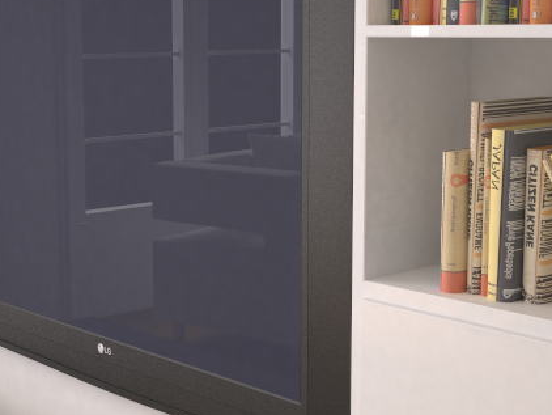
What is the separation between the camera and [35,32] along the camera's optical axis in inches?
117

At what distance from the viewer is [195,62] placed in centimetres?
254

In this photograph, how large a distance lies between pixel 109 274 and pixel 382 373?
3.60 ft

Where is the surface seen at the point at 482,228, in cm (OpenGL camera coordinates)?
(33, -3, -187)

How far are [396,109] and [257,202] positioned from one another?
0.54 meters

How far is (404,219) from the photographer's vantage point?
80.0 inches

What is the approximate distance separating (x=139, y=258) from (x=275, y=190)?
0.51 metres

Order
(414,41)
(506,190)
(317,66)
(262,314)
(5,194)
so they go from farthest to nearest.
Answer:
(5,194), (262,314), (317,66), (414,41), (506,190)

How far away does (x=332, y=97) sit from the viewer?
225cm

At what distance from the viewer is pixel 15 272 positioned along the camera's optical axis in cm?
319

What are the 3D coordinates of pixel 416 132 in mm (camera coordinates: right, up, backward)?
(243, 130, -2030)

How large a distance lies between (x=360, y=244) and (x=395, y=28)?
14.5 inches

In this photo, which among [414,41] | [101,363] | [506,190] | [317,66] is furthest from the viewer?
[101,363]

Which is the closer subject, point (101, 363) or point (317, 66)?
point (317, 66)

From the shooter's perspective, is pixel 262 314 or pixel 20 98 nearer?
pixel 262 314

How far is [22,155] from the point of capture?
3.09 metres

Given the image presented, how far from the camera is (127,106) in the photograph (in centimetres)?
273

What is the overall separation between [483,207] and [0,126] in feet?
5.63

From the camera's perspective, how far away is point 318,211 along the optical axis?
231 centimetres

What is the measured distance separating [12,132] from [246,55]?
97cm

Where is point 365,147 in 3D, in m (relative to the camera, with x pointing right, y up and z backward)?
(0.15, 0.10, -1.94)

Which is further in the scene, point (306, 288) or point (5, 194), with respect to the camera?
point (5, 194)

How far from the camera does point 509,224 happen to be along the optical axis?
1810 millimetres
